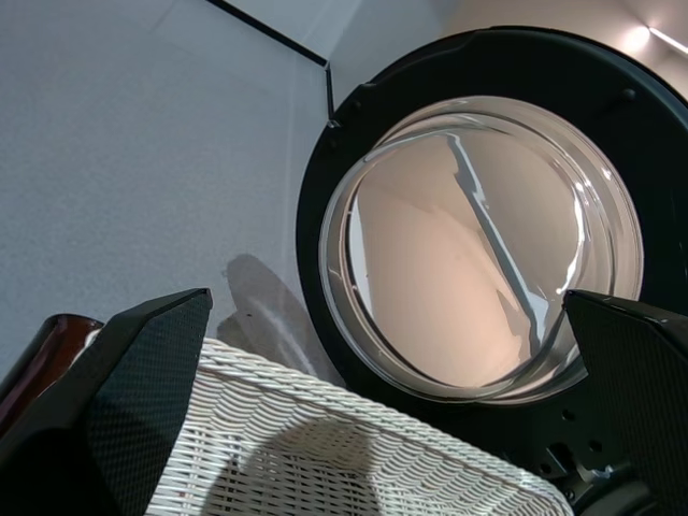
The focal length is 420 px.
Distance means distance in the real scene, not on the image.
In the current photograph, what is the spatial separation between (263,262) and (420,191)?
0.533m

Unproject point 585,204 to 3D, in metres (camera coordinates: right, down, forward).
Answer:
(0.183, -0.045, 0.315)

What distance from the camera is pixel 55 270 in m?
0.611

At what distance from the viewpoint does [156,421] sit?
80 millimetres

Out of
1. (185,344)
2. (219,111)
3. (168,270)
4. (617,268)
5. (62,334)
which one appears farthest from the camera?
(219,111)

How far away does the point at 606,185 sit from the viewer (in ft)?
1.013

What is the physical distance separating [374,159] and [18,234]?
563 millimetres

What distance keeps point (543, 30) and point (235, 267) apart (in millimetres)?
627

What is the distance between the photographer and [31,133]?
2.406 feet

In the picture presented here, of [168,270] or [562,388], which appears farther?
[168,270]

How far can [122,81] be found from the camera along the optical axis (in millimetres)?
950

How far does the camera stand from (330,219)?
40.1 cm

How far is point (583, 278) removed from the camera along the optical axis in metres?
0.324

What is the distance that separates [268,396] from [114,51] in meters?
1.084

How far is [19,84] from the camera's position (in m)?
0.784

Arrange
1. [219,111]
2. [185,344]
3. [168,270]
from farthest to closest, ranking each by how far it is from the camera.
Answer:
1. [219,111]
2. [168,270]
3. [185,344]

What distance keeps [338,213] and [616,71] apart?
0.785 ft

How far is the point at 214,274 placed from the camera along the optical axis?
2.504 ft

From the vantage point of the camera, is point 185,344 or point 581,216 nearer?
point 185,344

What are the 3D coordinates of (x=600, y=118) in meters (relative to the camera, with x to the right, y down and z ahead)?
(0.188, -0.106, 0.304)

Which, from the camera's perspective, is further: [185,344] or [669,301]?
[669,301]

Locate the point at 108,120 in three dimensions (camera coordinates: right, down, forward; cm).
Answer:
(-47.7, -29.2, 85.2)

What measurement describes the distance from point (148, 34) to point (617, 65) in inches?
47.45
